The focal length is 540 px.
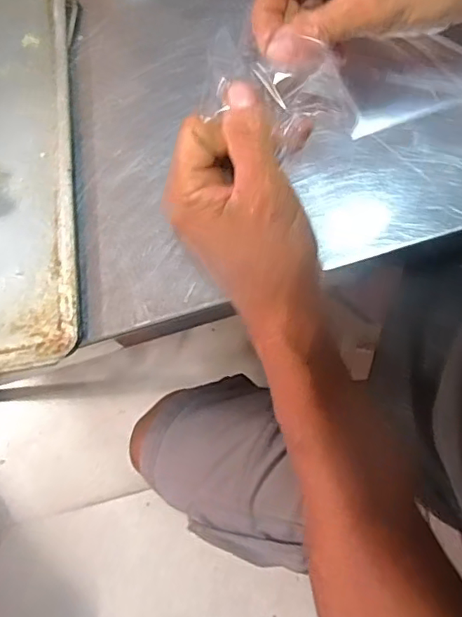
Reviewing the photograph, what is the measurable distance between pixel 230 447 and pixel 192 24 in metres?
0.386

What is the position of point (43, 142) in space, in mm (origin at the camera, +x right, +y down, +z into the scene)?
(-130, -119, 363)

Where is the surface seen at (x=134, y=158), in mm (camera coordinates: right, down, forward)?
(-67, -108, 362)

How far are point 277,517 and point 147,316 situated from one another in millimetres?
272

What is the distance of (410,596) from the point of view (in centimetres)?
29.1

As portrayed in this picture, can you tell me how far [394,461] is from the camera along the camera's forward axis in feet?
1.558

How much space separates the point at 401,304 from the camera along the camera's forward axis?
1.560ft

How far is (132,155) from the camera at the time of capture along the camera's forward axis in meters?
0.362

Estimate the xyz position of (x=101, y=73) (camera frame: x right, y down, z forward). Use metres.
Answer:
(-0.097, -0.177, 0.374)

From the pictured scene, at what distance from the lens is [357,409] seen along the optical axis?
0.486m

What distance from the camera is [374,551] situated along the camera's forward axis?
0.294 m

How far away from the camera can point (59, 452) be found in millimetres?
1077

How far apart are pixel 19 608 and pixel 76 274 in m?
0.908

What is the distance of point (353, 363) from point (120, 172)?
261 millimetres

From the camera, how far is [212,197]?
270 millimetres

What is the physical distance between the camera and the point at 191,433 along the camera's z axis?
0.574 metres
